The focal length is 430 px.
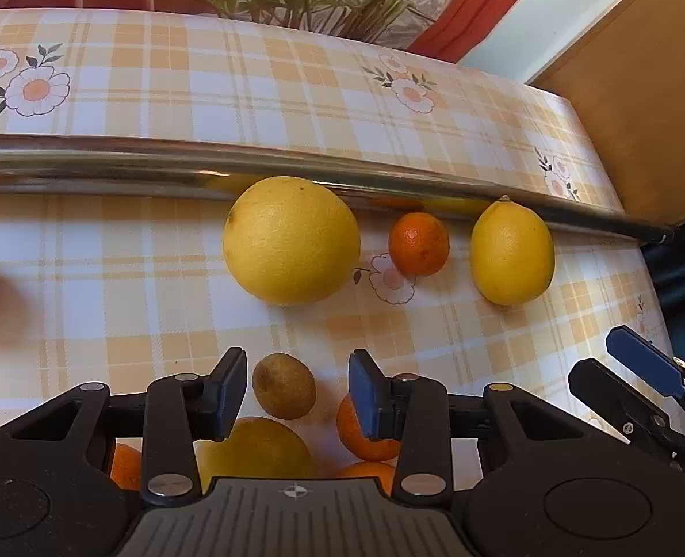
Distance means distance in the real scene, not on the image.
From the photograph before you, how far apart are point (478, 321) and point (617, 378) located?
10.9 cm

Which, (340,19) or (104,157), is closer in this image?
(104,157)

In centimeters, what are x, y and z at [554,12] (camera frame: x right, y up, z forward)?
(54.3, 63.5, 81.8)

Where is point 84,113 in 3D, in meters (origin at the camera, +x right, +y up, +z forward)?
(-0.134, 0.086, 0.184)

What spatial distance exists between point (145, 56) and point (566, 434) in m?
0.27

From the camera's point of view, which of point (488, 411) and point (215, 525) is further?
point (488, 411)

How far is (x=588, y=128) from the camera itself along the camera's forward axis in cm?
51.0

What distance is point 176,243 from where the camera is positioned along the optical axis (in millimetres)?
187

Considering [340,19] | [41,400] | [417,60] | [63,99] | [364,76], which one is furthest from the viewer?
[340,19]

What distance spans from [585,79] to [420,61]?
0.974 feet

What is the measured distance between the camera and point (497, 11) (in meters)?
0.54

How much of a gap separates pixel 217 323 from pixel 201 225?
0.05 meters

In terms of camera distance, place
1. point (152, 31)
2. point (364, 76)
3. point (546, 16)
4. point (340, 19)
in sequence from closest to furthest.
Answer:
1. point (152, 31)
2. point (364, 76)
3. point (340, 19)
4. point (546, 16)

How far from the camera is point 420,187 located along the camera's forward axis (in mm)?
236

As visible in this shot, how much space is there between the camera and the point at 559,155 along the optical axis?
1.318ft

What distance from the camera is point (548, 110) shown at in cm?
44.1

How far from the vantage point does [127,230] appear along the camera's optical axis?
0.18 meters

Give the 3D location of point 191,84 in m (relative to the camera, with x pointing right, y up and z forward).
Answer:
(-0.086, 0.113, 0.223)

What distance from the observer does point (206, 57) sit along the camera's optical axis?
237mm

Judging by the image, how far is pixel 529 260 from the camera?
0.758ft

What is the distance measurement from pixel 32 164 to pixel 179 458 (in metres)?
0.15

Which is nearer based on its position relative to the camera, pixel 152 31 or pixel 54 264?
pixel 54 264

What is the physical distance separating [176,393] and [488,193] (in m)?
0.23
